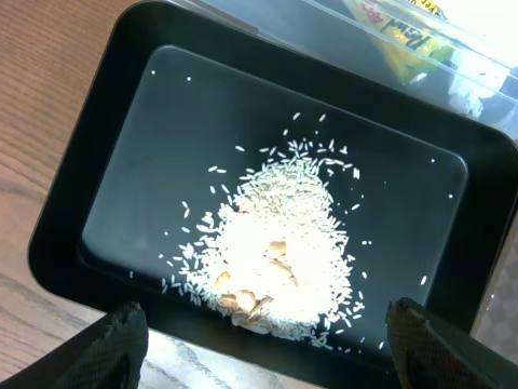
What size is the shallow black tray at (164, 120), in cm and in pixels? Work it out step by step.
True size: about 27.1 cm
Edges: (74, 134), (482, 290)
Apparent size = sqrt((482 - 74)^2 + (290 - 134)^2) = 437 px
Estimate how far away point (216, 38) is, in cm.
22.5
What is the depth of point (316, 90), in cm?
24.2
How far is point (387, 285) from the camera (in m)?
0.252
